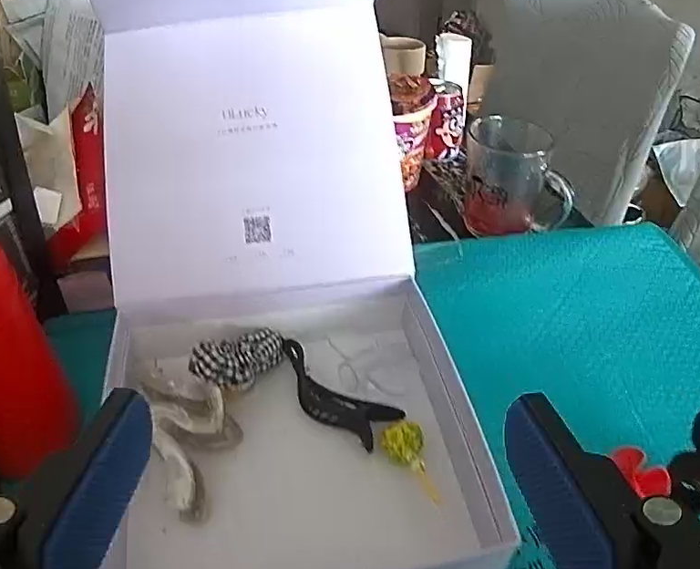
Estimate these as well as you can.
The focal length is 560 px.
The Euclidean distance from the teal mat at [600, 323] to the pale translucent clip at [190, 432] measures 33 centimeters.
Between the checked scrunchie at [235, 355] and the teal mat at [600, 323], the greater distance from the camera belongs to the teal mat.
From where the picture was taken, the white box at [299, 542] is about 31 centimeters away.
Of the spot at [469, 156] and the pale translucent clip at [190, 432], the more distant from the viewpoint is the spot at [469, 156].
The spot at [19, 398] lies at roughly 30 centimeters from the camera.
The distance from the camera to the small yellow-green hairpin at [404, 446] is 34 centimeters.
